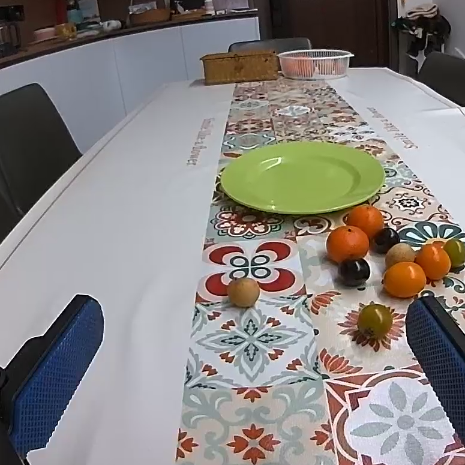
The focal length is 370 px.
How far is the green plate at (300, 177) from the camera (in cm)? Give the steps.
Real size: about 21.3 cm
Edges: (221, 178), (383, 178)
Apparent size = 383 - 221 = 162 px
Distance = focal length * real size / apparent size = 370 * 21.3 / 162 = 48.6 cm
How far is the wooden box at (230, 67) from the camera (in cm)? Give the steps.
Real size: about 25.0 cm
Edges: (204, 69), (278, 64)
Apparent size = sqrt((278 - 204)^2 + (69 - 64)^2) = 74 px
Distance = focal length * real size / apparent size = 370 * 25.0 / 74 = 125.0 cm
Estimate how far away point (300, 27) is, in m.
2.42
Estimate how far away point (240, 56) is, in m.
1.18
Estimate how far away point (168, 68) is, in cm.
209.1
